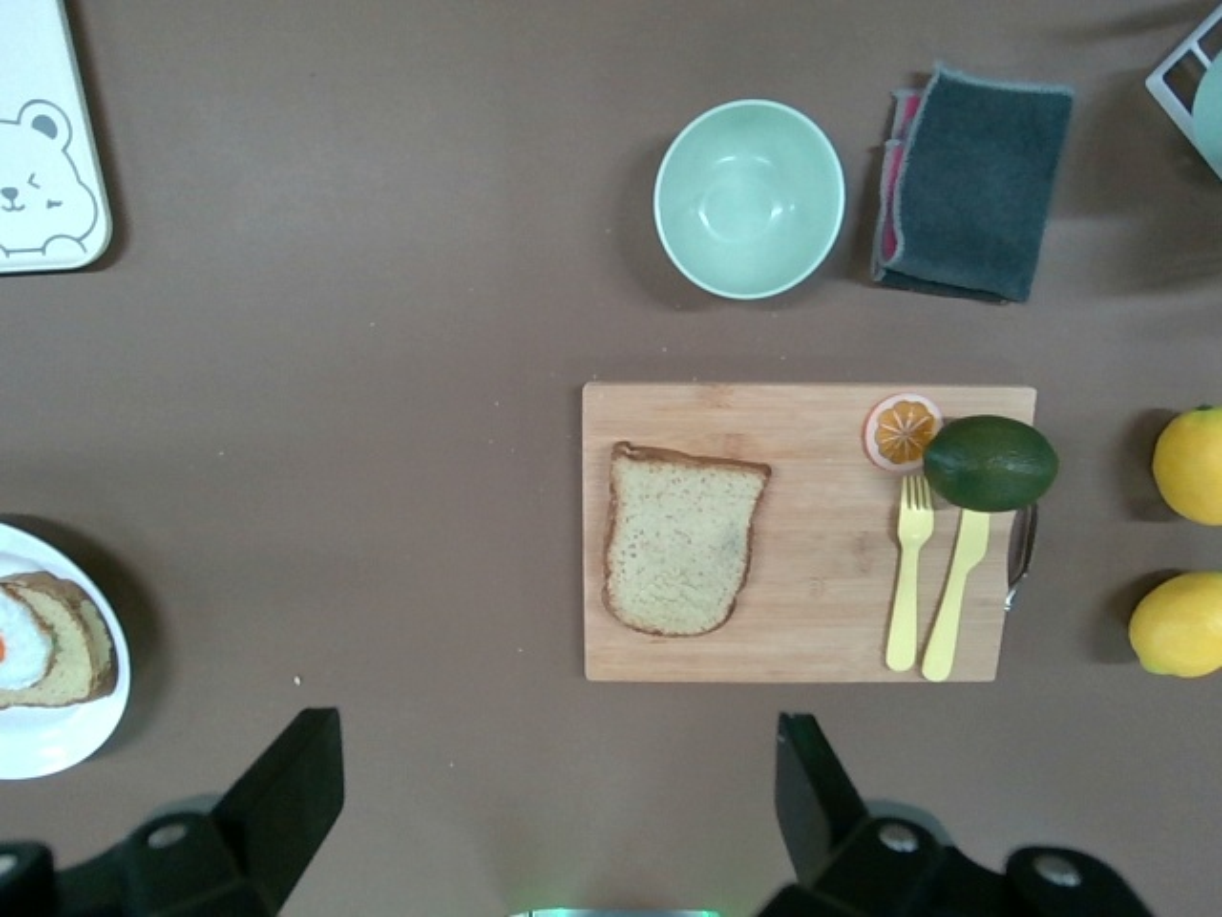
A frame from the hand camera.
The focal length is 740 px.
Question: Is the white plate at (44, 740) closer to the image's left edge than to its right edge?
Answer: yes

Question: If a sheet were pulled sideways across the picture so it covered the bread slice at (676, 554) before the orange slice at (902, 425), which side would it come from, left or right?
Answer: left

Question: Someone sees this photo directly on a screen. Which half, right or left, should they look at to find the part of the white plate at (44, 740)?
Answer: left

